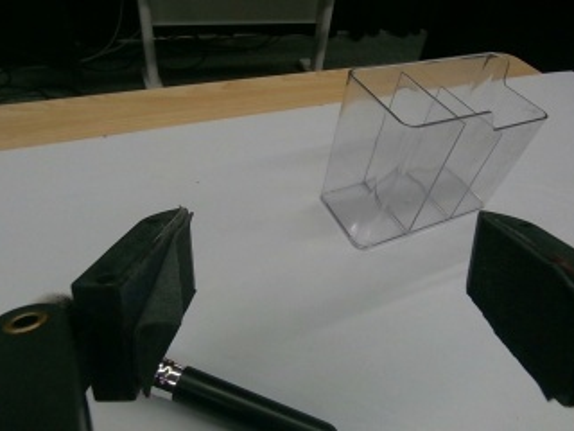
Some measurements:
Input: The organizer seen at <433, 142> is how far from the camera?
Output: 8.3 inches
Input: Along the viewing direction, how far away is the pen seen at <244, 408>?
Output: 6.9 inches
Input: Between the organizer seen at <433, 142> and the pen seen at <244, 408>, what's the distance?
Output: 6.5 inches
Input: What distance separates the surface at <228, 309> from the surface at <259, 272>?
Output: 1.3 inches
